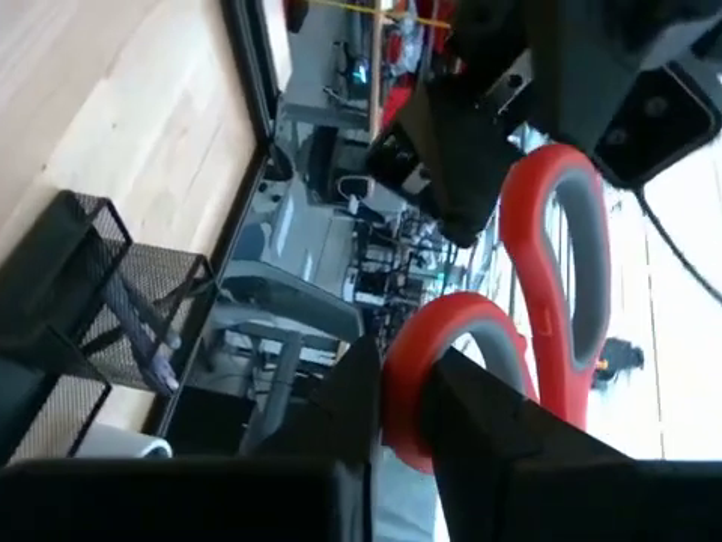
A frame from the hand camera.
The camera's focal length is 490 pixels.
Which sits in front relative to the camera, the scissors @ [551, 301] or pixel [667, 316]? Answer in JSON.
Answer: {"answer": "scissors @ [551, 301]"}
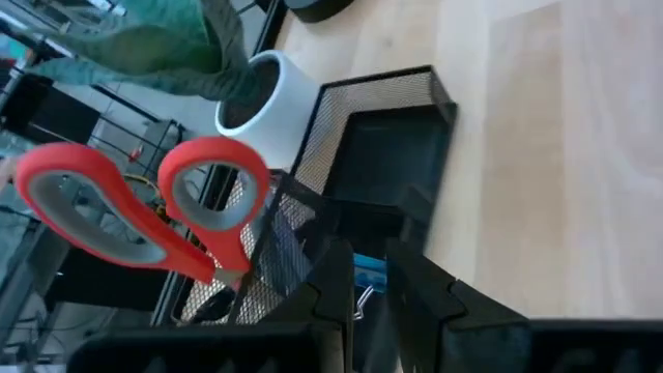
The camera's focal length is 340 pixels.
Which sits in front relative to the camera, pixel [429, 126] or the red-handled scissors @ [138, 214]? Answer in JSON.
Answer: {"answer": "red-handled scissors @ [138, 214]"}
